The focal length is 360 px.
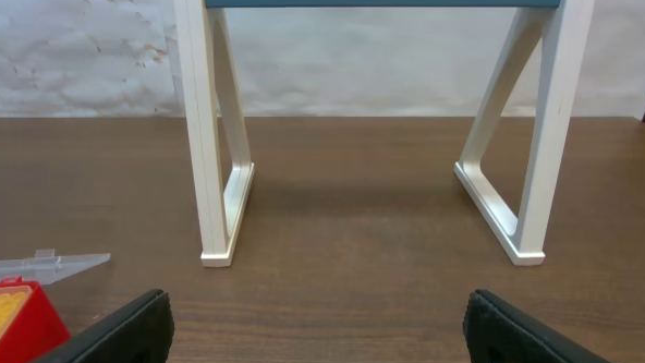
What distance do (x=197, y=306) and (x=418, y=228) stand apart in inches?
8.81

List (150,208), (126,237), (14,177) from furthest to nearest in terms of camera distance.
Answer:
(14,177)
(150,208)
(126,237)

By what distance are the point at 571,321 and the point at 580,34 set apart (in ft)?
0.718

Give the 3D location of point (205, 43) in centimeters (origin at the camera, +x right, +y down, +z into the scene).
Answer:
(-8.6, -10.2, 26.2)

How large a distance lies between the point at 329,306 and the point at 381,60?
415 mm

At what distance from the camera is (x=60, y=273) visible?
312 mm

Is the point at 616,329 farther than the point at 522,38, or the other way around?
the point at 522,38

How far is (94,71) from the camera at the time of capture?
0.572 meters

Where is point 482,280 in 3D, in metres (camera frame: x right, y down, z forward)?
(0.139, 0.087, 0.311)

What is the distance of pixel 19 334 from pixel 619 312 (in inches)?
16.79

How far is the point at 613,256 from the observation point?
13.24 inches

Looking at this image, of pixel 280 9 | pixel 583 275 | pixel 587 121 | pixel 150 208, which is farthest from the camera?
pixel 587 121

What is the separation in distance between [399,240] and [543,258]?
5.09 inches

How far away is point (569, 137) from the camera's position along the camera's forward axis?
54.8 centimetres

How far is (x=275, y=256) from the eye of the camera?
13.15 inches

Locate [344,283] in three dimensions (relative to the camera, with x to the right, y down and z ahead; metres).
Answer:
(0.019, 0.088, 0.307)

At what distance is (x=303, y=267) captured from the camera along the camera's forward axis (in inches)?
12.74

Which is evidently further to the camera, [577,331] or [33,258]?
[33,258]

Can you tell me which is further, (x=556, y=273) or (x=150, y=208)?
(x=150, y=208)

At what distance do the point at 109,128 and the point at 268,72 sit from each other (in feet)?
0.894

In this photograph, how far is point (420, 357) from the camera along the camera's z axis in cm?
25.2

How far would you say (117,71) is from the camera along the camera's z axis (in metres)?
0.572

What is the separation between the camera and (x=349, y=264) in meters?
0.326
